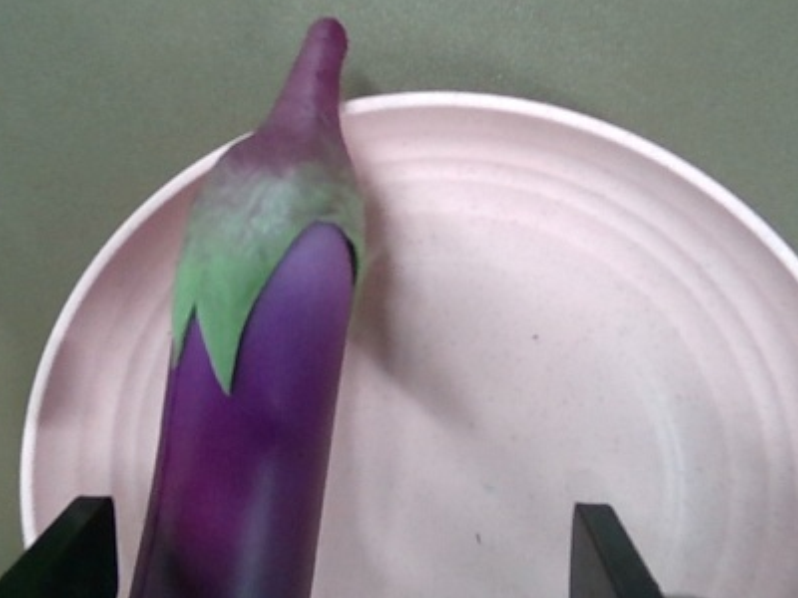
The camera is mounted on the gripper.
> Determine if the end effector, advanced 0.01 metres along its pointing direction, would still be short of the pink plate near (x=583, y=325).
Yes
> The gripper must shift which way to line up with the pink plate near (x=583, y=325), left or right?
The answer is right.
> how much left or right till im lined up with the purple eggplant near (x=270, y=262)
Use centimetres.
Something like 1.2 centimetres left.
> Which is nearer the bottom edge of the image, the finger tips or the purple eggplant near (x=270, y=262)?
The finger tips are nearer the bottom of the image than the purple eggplant near (x=270, y=262).
